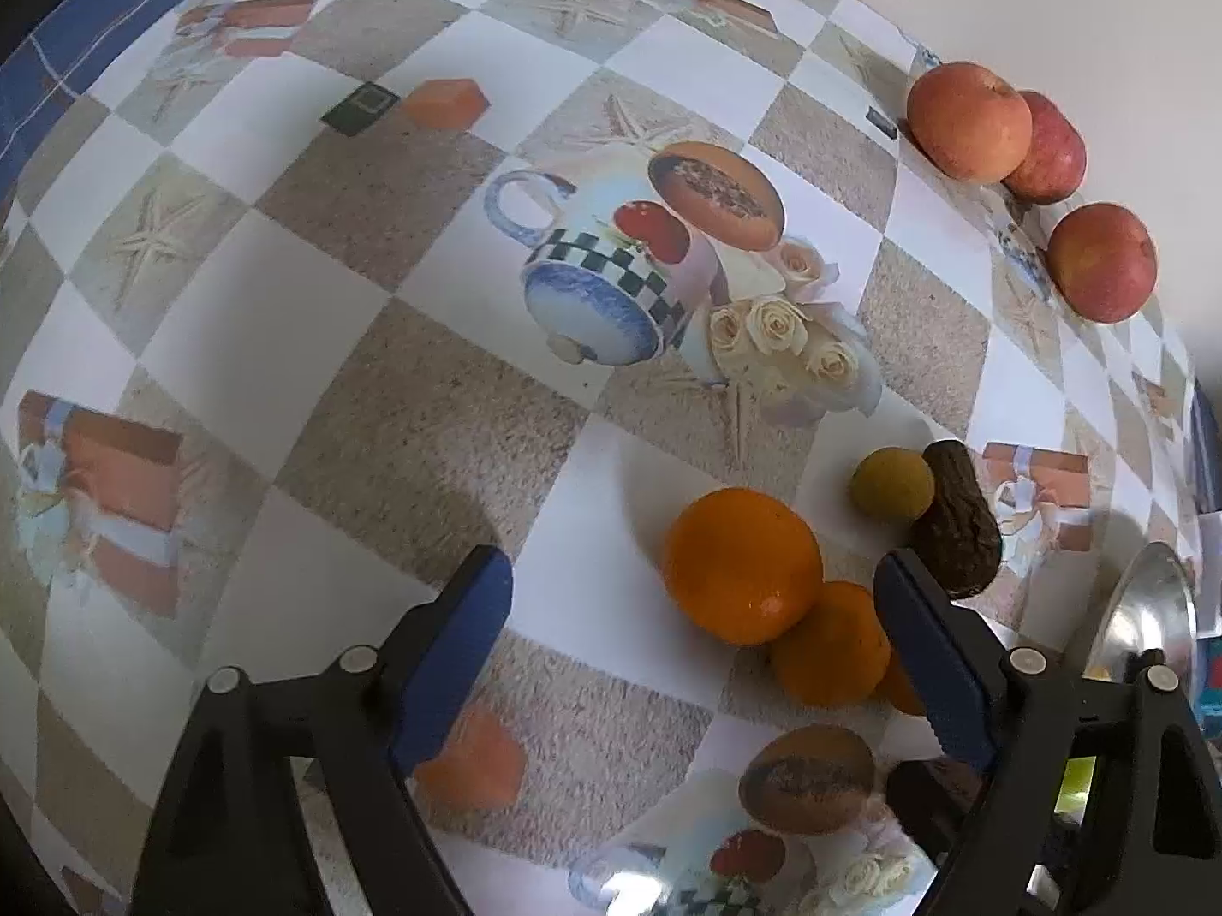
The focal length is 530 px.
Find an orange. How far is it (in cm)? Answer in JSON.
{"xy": [740, 558], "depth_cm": 11.0}
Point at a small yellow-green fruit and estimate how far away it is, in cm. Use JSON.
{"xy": [892, 484], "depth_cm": 14.8}
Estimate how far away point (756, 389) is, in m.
0.161
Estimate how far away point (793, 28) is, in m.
0.242
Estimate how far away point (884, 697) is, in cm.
14.6
